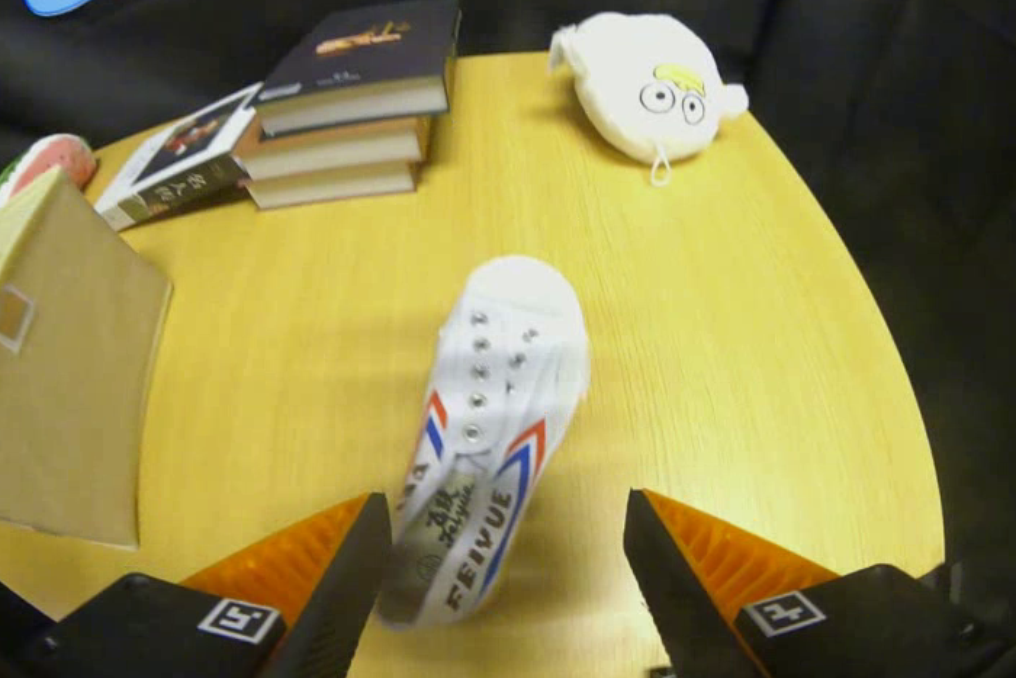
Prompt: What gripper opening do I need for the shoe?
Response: 6.9 cm.

